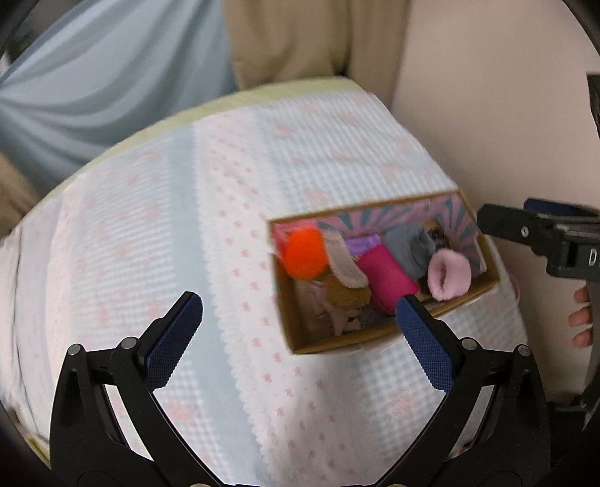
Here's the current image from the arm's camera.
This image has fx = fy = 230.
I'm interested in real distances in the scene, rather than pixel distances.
the point at column 147, row 88 → the point at column 217, row 304 length: 729 millimetres
camera depth of the point at column 254, row 147: 455 millimetres
greater camera distance (the point at column 363, row 182, the point at column 147, row 88): the point at column 147, row 88
the point at column 217, row 304 camera depth: 318 millimetres
3D distance between the point at column 342, row 75 and the point at column 254, row 147: 426 millimetres
sensor-to-point at column 286, row 262 distance: 276 millimetres
the point at column 313, row 390 distance to camera: 259 millimetres
